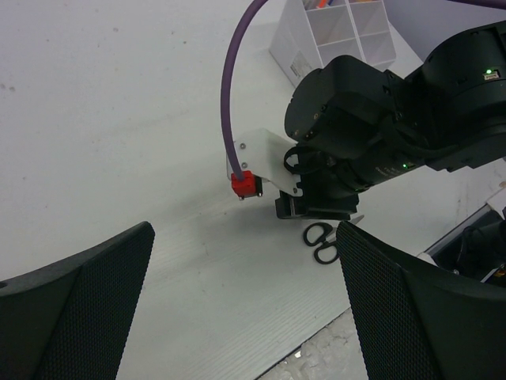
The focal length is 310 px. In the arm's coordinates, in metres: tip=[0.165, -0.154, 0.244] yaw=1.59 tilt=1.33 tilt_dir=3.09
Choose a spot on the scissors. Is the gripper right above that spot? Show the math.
Scissors: at (329, 229)
Spot straight below the gripper: (191, 306)
Error right in the picture ≈ 0.186 m
Error up in the picture ≈ 0.109 m
Picture right, in the arm's axes = (cos(yaw), sin(yaw)) = (cos(1.59), sin(1.59)) = (-0.019, 1.000)
Picture up, in the arm's axes = (-sin(yaw), cos(yaw)) = (-1.000, -0.019)
Move = error right × picture right + error up × picture up = 0.186 × (-0.019, 1.000) + 0.109 × (-1.000, -0.019) = (-0.113, 0.184) m
New position = tip + move = (0.165, -0.154) + (-0.113, 0.184) = (0.052, 0.030) m
Distance to move = √((-0.113)² + 0.184²) = 0.216 m
Lined up (within 0.02 m)? 0.216 ≥ 0.02, so no
